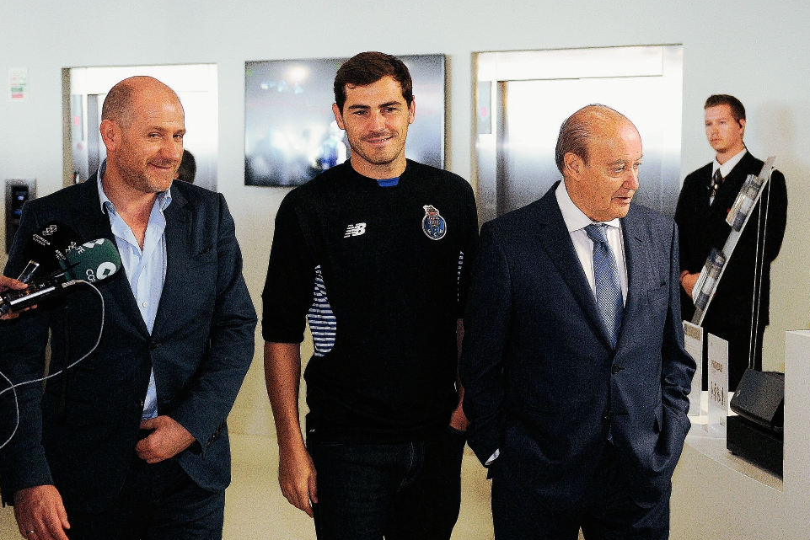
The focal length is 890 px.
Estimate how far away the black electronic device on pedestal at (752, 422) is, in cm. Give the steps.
Endpoints: (756, 370), (754, 463)
True size ≈ 26.6 cm
Size in the image = √((756 - 754)² + (463 - 370)²) = 93 px
Depth = focal length · true size / size in the image = 890 · 26.6 / 93 = 254.6 cm
